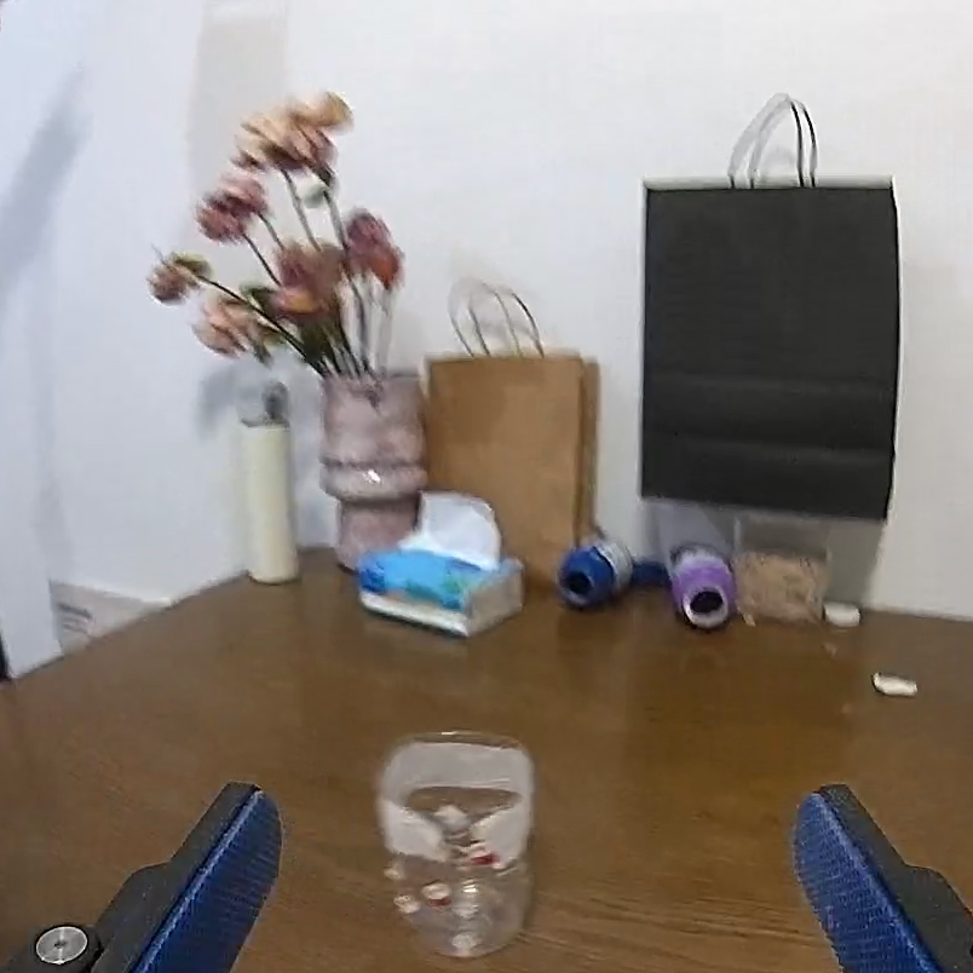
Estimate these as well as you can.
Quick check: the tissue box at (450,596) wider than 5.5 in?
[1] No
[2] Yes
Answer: 1
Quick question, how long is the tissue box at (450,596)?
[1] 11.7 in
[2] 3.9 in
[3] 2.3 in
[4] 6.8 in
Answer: 4
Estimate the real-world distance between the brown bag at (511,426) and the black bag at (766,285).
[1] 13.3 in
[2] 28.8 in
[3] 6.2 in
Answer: 1
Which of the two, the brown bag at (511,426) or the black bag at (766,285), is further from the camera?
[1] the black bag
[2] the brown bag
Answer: 2
